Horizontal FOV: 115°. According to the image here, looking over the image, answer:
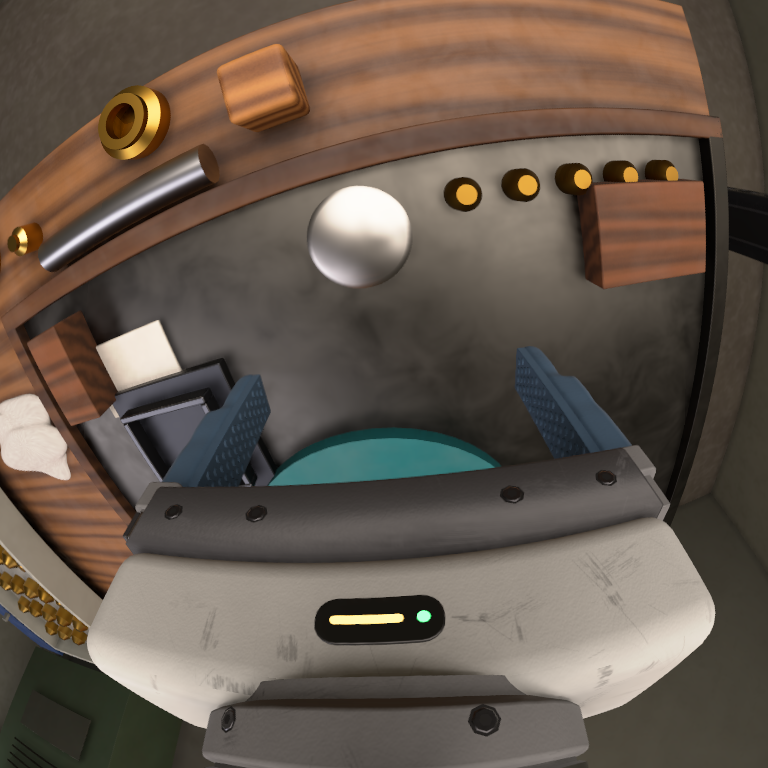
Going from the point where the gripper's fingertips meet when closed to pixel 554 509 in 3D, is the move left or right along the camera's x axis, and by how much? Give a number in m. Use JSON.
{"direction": "right", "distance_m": 0.029}

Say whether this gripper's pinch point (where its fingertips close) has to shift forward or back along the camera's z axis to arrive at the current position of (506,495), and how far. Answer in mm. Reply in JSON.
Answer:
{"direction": "back", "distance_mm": 96}

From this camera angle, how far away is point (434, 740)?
2.7cm

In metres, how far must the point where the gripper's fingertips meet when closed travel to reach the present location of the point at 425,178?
0.20

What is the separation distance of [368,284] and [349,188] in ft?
0.27

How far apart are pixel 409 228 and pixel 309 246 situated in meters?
0.08

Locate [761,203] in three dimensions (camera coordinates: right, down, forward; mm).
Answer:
(851, -407, 492)

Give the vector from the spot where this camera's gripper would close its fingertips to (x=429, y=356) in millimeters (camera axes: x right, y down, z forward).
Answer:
(40, -24, 191)

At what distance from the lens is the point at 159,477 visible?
0.39m

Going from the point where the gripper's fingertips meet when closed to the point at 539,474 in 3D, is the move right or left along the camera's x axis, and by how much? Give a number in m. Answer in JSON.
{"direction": "right", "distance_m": 0.029}

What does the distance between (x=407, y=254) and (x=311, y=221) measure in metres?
0.08

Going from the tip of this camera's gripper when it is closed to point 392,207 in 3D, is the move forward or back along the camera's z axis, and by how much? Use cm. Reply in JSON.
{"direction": "forward", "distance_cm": 11.6}

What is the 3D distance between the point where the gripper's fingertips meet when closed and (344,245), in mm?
174

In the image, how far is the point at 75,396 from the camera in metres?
0.32

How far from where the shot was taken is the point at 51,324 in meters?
0.33

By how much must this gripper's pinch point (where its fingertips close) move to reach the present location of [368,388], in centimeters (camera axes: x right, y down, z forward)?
(-1.7, 0.6, 20.7)

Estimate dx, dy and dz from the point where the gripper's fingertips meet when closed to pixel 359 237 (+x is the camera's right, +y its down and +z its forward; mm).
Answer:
(-22, -116, 128)

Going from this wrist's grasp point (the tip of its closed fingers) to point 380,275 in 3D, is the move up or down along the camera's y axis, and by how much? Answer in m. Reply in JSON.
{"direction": "up", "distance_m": 0.088}

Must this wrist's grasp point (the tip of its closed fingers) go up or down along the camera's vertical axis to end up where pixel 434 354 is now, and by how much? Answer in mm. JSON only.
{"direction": "up", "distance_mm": 26}

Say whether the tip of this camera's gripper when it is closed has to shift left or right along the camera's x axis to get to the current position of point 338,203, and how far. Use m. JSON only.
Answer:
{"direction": "left", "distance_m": 0.038}
